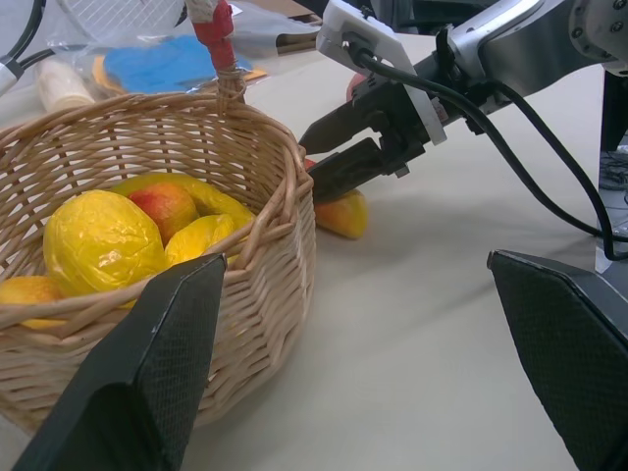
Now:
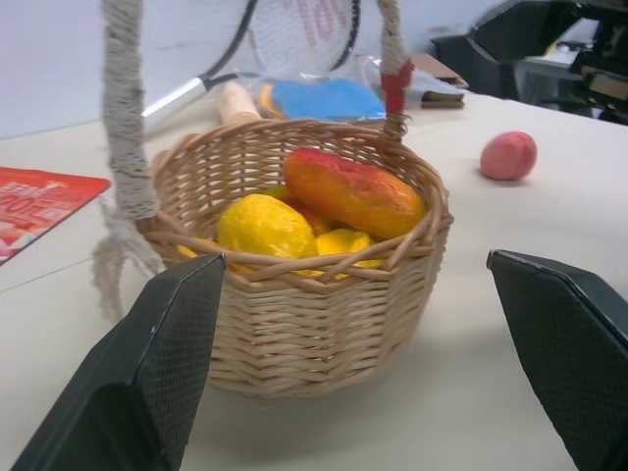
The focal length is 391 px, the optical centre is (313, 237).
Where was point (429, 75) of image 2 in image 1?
[281, 15]
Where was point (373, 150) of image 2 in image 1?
[217, 117]
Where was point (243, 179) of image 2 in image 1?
[76, 183]
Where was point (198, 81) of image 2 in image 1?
[1, 67]
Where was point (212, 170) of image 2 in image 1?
[24, 183]
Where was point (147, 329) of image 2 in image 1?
on the gripper
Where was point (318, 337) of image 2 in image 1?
hidden
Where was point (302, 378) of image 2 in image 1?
hidden
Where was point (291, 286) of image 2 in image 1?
hidden
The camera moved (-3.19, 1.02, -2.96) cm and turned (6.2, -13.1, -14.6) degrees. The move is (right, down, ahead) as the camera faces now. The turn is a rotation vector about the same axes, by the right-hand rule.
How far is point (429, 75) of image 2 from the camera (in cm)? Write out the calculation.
Same point in image 1: (281, 15)
Lens distortion: small
Corrected for the turn = (281, 15) rotated by (-6.2, 13.1, 14.6) degrees = (420, 74)
Disparity in x = 420 - 429 = -9 px, too small to triangulate
Estimated depth ≈ 77.2 cm
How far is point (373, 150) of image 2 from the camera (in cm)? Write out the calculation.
Same point in image 1: (217, 117)
Lens distortion: small
Corrected for the turn = (217, 117) rotated by (-6.2, 13.1, 14.6) degrees = (335, 156)
Disparity in x = 335 - 373 = -38 px
Pixels from centre = 335 - 313 = 22 px
Depth = (focal length · move right - pixels from centre · move ahead) / disparity = (391 · (-3.19) - 22 · (-2.96)) / (-38) = (-1247.29 - (-65.12)) / (-38) = -1182.17 / (-38) = 31.1 cm
